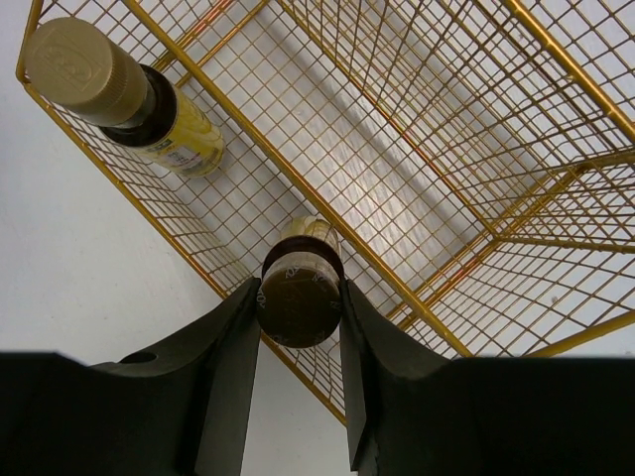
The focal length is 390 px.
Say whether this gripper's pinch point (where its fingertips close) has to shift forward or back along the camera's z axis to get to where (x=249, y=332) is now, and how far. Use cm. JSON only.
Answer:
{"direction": "back", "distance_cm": 2.9}

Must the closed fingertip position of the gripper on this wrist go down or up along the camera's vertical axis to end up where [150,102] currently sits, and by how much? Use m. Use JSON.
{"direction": "up", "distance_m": 0.074}

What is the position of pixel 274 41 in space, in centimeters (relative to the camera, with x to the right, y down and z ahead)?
(-3.4, -15.8, 30.0)

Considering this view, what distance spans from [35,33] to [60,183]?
0.764 feet

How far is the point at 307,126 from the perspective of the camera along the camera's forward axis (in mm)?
305

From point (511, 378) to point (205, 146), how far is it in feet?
0.727

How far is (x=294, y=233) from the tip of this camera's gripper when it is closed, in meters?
0.032

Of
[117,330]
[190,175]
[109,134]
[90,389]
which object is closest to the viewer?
[90,389]

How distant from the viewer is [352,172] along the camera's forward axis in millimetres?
307

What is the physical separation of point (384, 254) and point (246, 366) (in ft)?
0.692

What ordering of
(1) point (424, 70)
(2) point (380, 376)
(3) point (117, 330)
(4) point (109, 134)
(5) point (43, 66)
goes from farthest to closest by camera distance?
(3) point (117, 330) > (1) point (424, 70) > (4) point (109, 134) > (5) point (43, 66) > (2) point (380, 376)

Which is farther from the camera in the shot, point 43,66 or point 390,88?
point 390,88

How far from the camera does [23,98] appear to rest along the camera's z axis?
1.030 feet

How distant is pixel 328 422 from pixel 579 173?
0.269m

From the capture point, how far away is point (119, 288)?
323 millimetres

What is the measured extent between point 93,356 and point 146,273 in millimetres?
87

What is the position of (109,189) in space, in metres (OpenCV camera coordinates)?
(-0.171, -0.044, 0.317)

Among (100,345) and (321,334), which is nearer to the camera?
(321,334)

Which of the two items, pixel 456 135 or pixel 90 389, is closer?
pixel 90 389

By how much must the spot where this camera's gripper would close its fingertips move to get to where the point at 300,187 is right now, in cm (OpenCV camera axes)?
(-0.1, -3.9, 0.8)

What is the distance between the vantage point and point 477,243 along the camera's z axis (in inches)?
12.12

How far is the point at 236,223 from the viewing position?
12.35 inches

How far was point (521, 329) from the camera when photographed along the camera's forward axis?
0.313 meters

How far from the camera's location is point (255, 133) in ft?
0.508

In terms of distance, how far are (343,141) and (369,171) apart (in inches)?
1.22

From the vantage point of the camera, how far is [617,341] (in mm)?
311

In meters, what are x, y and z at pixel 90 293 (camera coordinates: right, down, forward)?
(-0.191, 0.041, 0.324)
